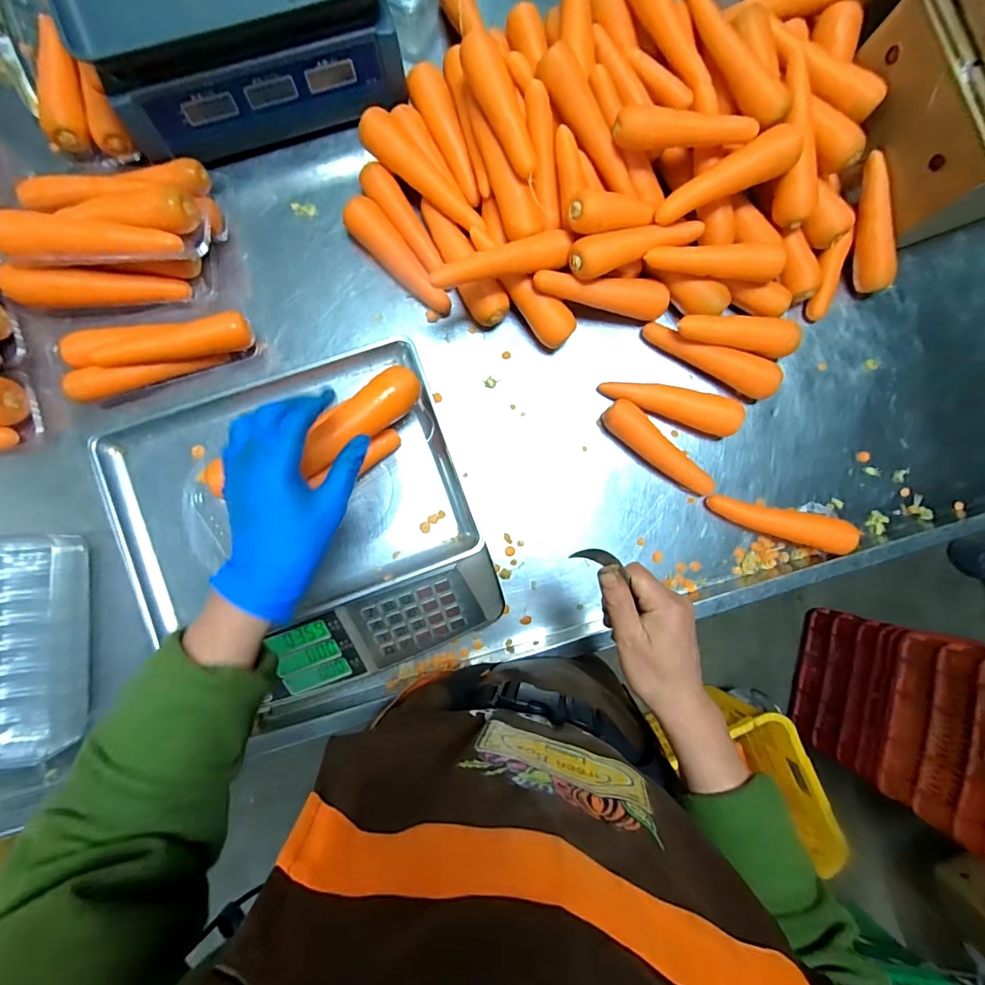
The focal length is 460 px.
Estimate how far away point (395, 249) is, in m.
0.571
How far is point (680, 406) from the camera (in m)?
0.595
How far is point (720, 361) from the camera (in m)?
0.596
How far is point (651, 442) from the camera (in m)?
0.590
